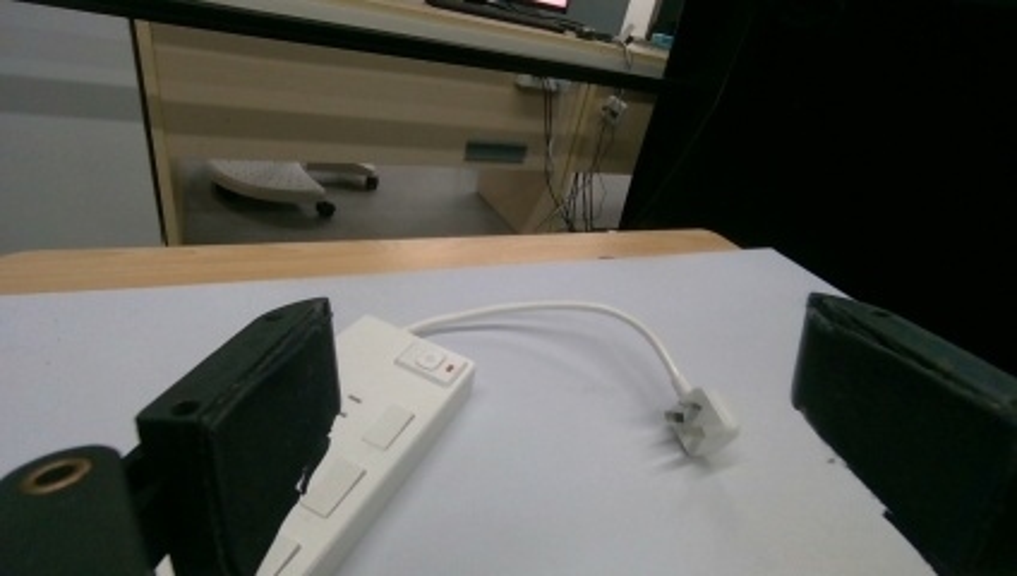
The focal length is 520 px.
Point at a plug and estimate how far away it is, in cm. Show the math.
Position in the image: (703, 426)
Edge pixels: (680, 438), (725, 406)
Size in the image = √((725 − 680)² + (438 − 406)²) = 55 px
Physical size ≈ 3.5 cm
Distance = focal length × physical size ÷ size in the image = 520 × 3.5 ÷ 55 = 33.1 cm
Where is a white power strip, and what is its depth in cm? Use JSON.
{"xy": [404, 378], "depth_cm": 30.6}
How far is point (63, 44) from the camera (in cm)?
98.8
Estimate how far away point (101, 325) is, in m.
0.321
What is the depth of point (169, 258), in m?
0.424
